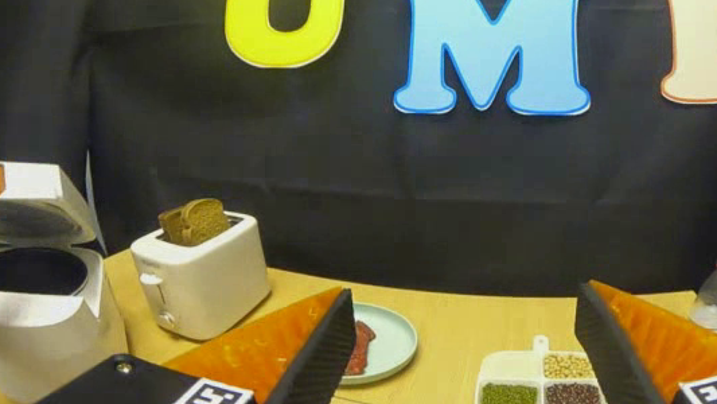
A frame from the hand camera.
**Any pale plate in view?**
yes

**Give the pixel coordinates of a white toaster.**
(197, 271)

